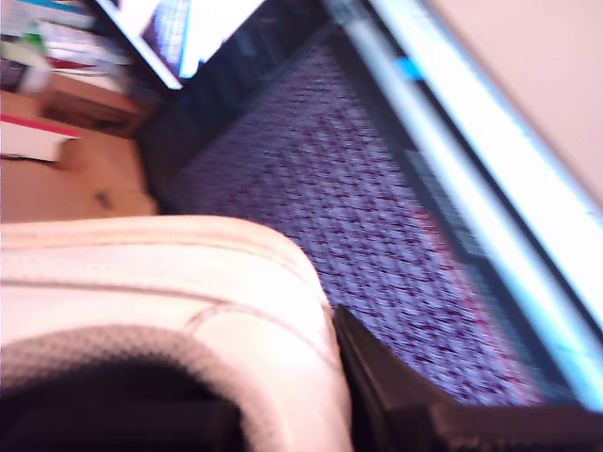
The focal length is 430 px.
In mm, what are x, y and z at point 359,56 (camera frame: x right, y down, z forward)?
(40, -129, 327)

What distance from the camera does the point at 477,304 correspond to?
0.255m

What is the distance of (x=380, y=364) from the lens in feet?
0.303

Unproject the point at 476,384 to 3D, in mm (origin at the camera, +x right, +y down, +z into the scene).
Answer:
(97, 92, 249)

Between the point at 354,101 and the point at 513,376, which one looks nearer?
the point at 513,376

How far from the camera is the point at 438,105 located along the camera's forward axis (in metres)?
0.290

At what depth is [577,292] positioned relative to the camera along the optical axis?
9.10 inches

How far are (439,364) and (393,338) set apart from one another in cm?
3.2

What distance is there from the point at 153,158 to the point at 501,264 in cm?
36.1

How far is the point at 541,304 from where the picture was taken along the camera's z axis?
238mm

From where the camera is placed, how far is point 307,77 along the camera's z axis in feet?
1.154

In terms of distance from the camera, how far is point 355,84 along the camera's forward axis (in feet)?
1.068

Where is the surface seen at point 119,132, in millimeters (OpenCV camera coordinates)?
(-271, -136, 622)

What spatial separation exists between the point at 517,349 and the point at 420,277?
0.222 ft

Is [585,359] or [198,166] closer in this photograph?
[585,359]

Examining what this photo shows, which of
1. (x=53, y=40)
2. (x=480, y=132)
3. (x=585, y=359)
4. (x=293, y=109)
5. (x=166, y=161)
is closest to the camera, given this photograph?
(x=585, y=359)

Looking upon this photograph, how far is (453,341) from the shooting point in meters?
0.259

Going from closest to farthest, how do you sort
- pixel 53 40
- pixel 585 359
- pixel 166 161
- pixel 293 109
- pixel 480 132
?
pixel 585 359 < pixel 480 132 < pixel 293 109 < pixel 166 161 < pixel 53 40

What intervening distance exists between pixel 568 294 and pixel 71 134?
0.526 metres

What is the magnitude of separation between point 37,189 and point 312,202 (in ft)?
0.952

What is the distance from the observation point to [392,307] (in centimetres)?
28.4

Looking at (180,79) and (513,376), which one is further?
(180,79)

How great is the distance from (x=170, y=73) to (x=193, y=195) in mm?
220
